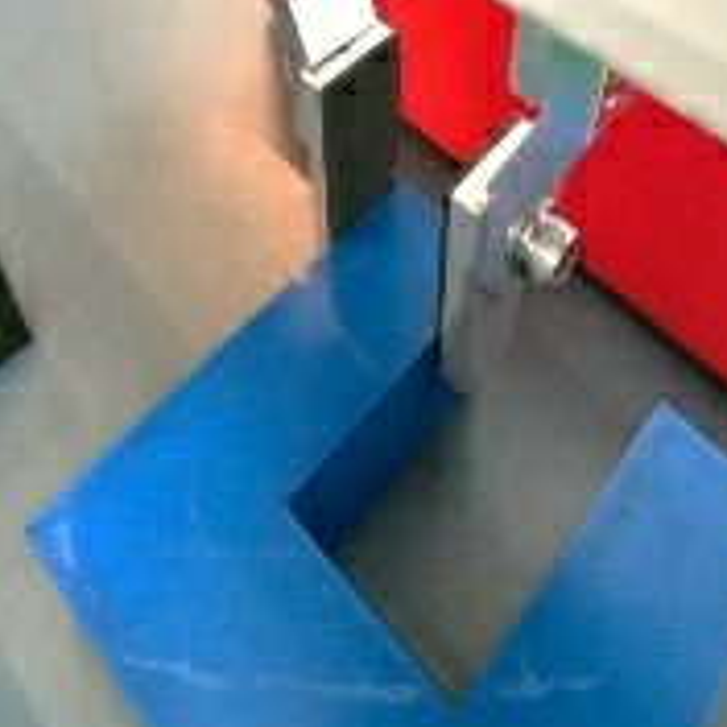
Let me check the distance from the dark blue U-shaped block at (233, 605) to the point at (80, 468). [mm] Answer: ~65 millimeters
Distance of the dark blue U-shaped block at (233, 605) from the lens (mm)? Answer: ~107 millimeters
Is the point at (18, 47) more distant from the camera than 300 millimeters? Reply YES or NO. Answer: NO
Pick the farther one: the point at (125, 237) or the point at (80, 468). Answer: the point at (125, 237)
